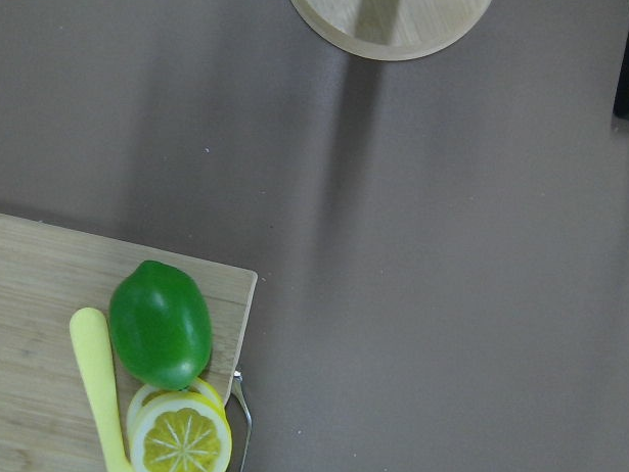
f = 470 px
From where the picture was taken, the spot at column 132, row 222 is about 30.9 cm away.
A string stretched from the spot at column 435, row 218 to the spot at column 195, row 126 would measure 17.0 cm.
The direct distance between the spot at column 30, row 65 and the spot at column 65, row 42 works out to 2.8 cm.
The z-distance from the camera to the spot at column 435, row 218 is 31.6 cm.
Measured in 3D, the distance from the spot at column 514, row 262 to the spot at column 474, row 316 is 4.6 cm.
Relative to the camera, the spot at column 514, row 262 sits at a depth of 31.7 cm.
